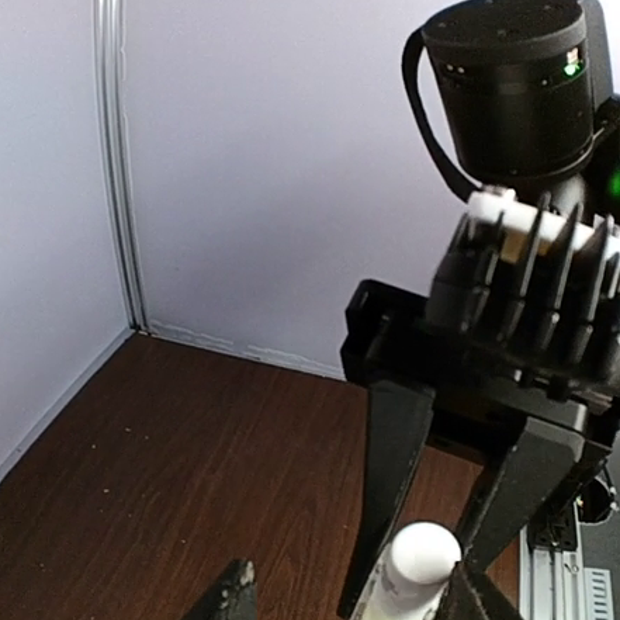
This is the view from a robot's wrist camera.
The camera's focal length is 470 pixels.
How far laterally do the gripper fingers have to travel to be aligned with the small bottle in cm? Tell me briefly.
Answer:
It comes to 1.0 cm to the right.
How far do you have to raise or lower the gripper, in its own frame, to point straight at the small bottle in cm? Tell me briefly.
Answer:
Offset is 1.3 cm down.
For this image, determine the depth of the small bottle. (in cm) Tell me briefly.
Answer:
Its depth is about 10.0 cm.
